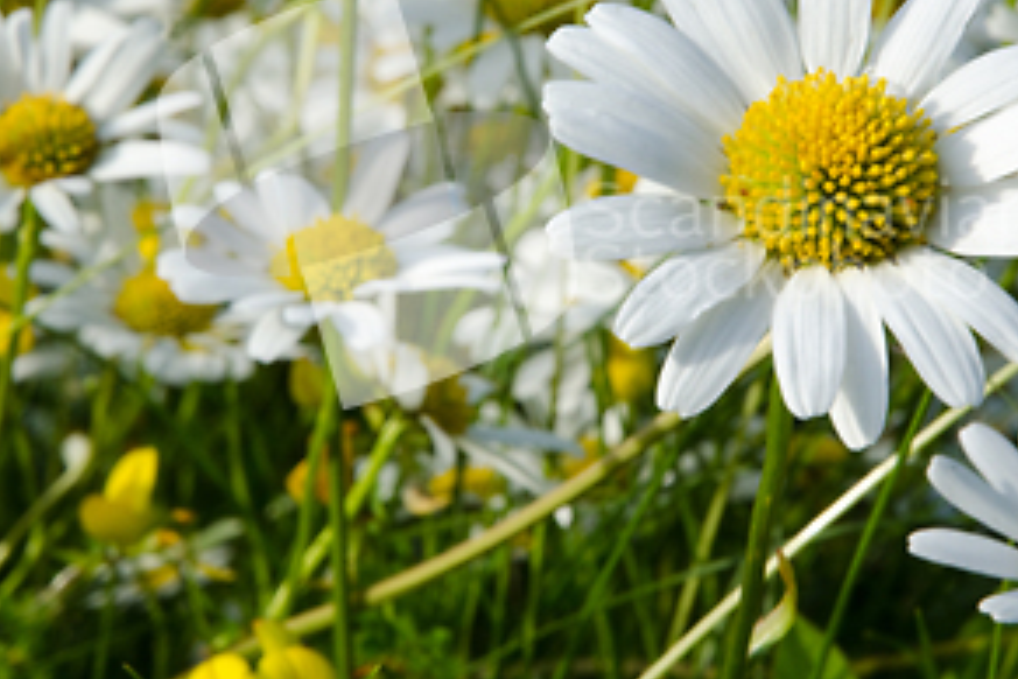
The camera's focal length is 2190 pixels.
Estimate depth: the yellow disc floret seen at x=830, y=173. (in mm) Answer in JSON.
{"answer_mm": 161}
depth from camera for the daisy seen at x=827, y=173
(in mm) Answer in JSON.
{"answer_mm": 161}
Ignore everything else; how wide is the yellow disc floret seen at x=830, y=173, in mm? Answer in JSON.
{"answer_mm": 16}
